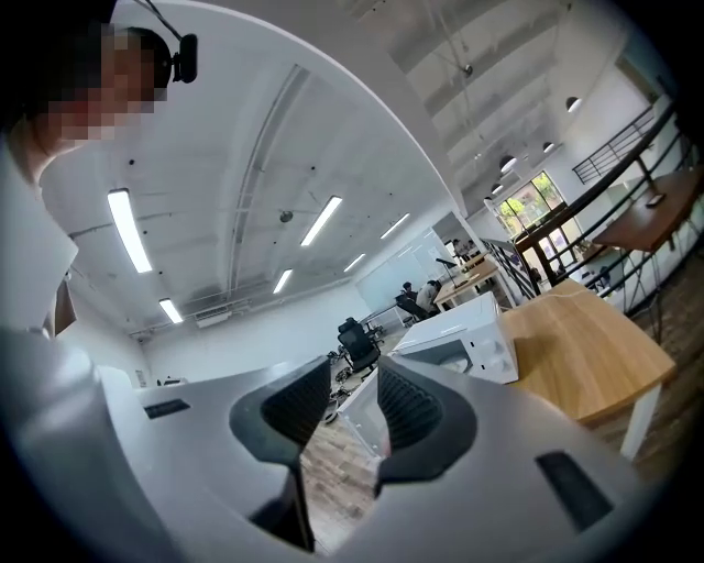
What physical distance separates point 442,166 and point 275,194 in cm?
264.6

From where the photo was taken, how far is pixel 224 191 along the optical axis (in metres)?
1.865

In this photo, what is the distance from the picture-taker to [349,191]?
12.004 feet

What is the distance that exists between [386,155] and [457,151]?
2.306m

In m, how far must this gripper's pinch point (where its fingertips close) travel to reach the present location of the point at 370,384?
0.544

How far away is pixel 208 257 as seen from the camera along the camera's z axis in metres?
2.666

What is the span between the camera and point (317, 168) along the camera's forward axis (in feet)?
8.554

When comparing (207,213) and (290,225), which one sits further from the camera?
(290,225)

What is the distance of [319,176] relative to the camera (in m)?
2.802

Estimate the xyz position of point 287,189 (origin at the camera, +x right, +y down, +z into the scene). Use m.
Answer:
(-1.180, -1.605, 2.679)

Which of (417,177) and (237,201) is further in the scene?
(417,177)

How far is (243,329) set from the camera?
4.394m

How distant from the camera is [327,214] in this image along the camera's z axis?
8.607ft

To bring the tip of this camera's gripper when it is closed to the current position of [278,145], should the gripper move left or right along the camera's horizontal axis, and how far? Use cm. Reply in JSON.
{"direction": "left", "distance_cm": 103.2}

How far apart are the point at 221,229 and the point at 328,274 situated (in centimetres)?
446.8

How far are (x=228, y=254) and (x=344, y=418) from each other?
3.727 m

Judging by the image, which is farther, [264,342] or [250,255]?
[264,342]

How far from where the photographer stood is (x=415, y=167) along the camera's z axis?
152.78 inches

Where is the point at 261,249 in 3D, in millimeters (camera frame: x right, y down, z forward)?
(-2219, -713, 3689)

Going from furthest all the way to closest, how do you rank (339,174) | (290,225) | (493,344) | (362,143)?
1. (290,225)
2. (339,174)
3. (362,143)
4. (493,344)

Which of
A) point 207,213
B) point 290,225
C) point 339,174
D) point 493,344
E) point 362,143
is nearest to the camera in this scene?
point 493,344

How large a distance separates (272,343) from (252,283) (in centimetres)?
196.5

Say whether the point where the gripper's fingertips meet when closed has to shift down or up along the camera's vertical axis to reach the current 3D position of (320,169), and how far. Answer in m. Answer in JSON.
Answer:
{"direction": "up", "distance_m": 2.019}

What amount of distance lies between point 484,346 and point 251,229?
12.269ft

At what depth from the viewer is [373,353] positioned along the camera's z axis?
8.595 feet

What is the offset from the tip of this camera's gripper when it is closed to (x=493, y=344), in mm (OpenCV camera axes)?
(435, 150, 292)

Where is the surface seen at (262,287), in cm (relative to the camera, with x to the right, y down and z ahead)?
(-280.1, 28.0, 475.6)
